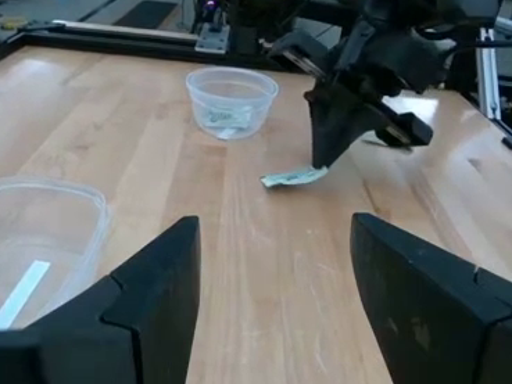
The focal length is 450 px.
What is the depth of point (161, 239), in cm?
9.1
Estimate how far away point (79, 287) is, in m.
0.297
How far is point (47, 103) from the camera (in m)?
0.554
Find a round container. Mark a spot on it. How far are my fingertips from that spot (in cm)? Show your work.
Where the fingertips would meet: pixel (273, 228), depth ~ 11.0 cm
Round container: pixel (222, 111), depth ~ 50.0 cm
Ahead = object depth - fingertip depth = 50.0 - 11.0 = 39.0 cm
Right of the fingertips ~ -2.0 cm
Down from the fingertips ~ -6.2 cm
Total distance = sqrt(ahead**2 + right**2 + down**2) = sqrt(39.0**2 + (-2.0)**2 + (-6.2)**2) = 39.5 cm
